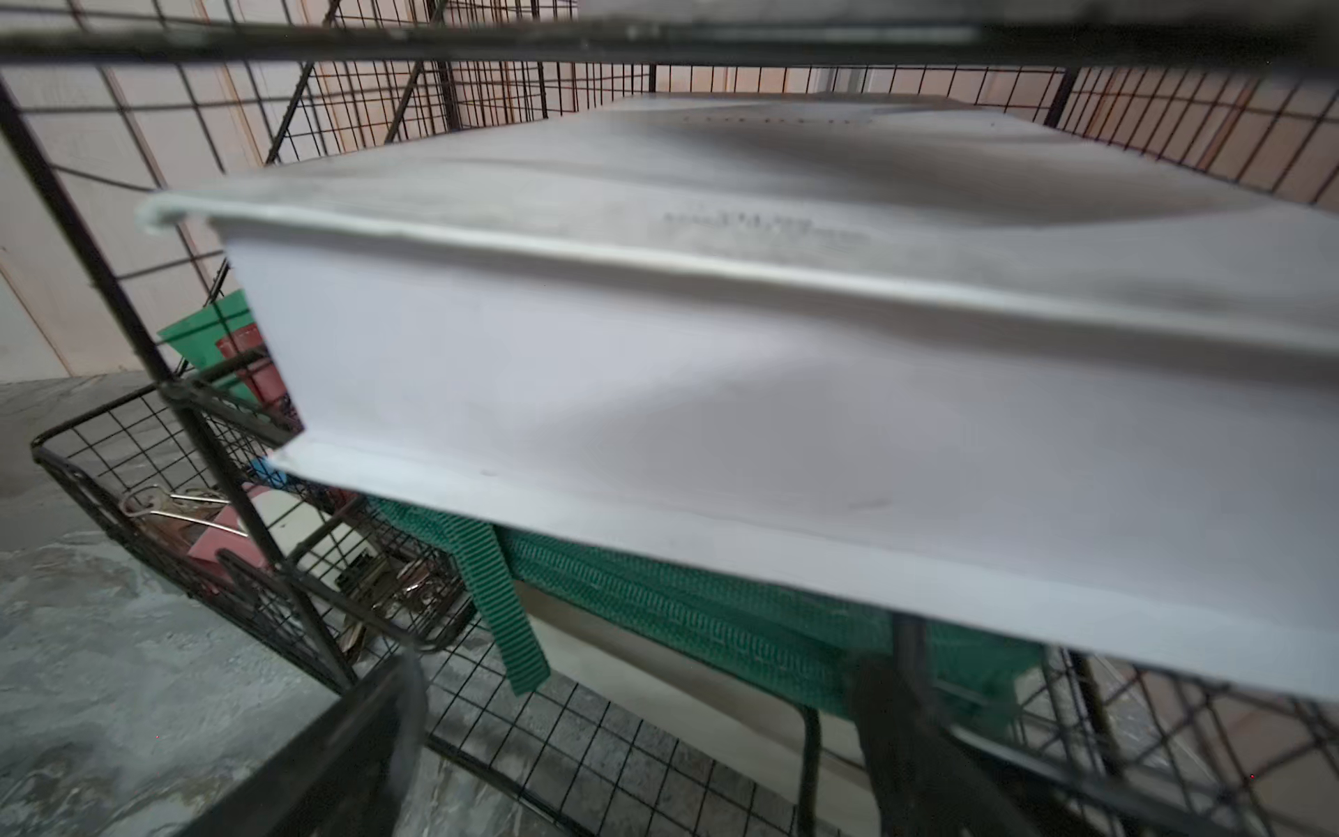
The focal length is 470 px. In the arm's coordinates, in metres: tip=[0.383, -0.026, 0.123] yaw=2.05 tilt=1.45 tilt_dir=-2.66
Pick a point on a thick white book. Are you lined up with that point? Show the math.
Thick white book: pixel (724, 399)
Spot straight below the gripper: (645, 678)
Gap right in the image ≈ 0.012 m
Gap up in the image ≈ 0.006 m
Image right, in the arm's axes = (cos(yaw), sin(yaw)) = (cos(2.05), sin(2.05)) = (-0.461, 0.887)
Image up, in the arm's axes = (-sin(yaw), cos(yaw)) = (-0.887, -0.461)
Move = gap right × image right + gap up × image up = 0.012 × (-0.461, 0.887) + 0.006 × (-0.887, -0.461) = (-0.011, 0.008) m
Goal = tip + move = (0.383, -0.026) + (-0.011, 0.008) = (0.372, -0.018) m
Distance to move = √((-0.011)² + 0.008²) = 0.014 m
Lined up (within 0.02 m)? 0.014 < 0.02, so yes
